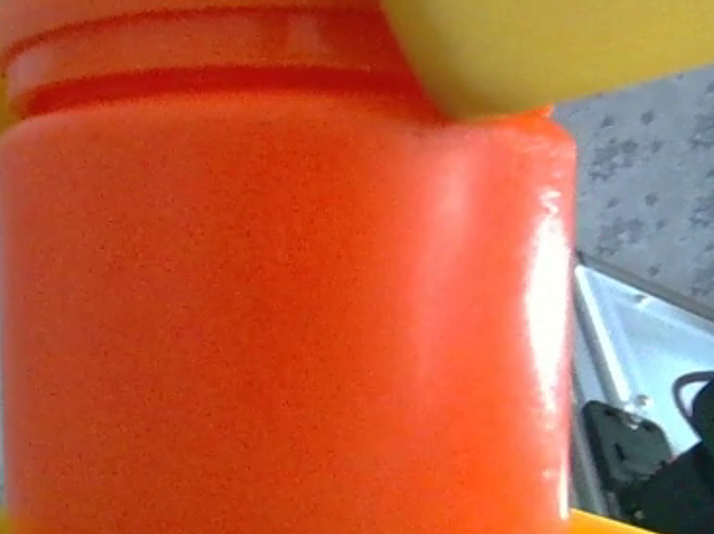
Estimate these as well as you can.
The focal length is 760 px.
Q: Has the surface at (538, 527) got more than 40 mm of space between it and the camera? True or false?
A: true
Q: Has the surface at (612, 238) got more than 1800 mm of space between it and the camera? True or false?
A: false
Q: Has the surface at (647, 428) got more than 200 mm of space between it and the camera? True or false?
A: true
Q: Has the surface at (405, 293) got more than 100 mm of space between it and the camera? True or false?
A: false
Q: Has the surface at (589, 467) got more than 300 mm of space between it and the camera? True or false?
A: true
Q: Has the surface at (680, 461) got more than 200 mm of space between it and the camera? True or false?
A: true
